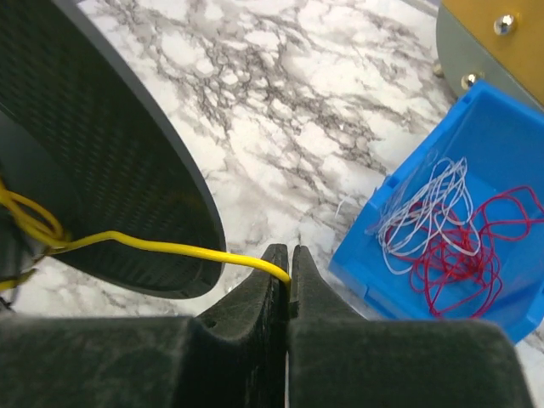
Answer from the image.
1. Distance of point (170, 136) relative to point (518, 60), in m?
0.435 m.
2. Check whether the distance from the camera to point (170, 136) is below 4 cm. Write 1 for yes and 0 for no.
0
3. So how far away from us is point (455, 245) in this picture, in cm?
38.3 cm.
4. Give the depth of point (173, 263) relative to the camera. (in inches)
5.8 in.
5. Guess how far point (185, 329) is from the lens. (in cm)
3.4 cm.
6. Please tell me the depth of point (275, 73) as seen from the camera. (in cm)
52.9 cm.
